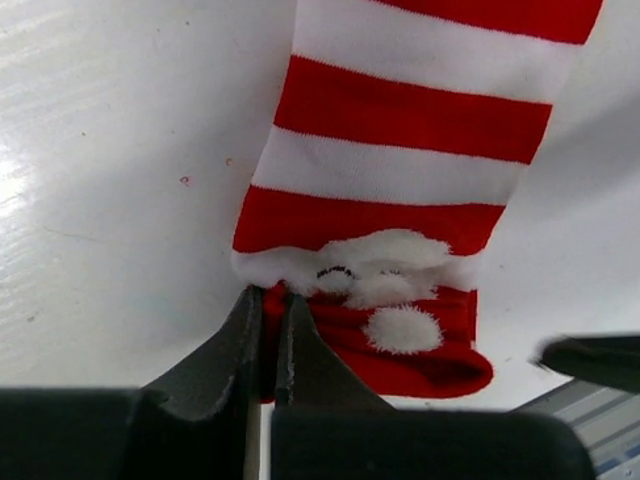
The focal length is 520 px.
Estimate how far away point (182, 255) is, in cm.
14.1
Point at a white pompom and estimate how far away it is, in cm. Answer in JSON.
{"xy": [396, 330], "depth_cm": 15.1}
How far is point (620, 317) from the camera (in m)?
0.216
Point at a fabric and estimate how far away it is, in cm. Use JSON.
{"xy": [439, 38], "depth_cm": 12.9}
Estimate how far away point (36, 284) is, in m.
0.132
